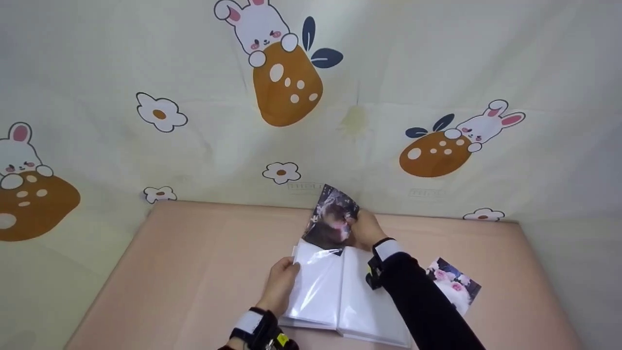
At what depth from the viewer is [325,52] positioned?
0.321 meters

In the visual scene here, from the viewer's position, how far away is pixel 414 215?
66.7 cm

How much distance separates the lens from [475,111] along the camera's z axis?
1.355 ft

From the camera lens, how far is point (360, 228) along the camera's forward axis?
21.02 inches

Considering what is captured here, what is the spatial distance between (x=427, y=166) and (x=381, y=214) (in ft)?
0.631

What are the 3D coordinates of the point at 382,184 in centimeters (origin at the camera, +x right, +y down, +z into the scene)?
(15.6, 2.6, 58.6)

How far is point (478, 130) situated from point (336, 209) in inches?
13.08

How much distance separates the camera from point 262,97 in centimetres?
41.7

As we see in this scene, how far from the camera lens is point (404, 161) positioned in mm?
520

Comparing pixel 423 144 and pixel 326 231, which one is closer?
pixel 423 144

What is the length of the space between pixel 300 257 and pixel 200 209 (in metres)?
0.335

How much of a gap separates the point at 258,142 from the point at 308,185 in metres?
0.176

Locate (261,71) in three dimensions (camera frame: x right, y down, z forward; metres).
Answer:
(-0.084, -0.160, 0.398)

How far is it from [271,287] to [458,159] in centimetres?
43.7

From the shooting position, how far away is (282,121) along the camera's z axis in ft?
1.372

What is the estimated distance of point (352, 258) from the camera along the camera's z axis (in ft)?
1.842

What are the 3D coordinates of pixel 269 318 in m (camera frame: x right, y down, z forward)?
(-0.077, 0.241, 0.422)

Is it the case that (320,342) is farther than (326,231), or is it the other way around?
(326,231)

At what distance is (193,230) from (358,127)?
49.8cm

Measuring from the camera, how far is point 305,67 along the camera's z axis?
350 millimetres
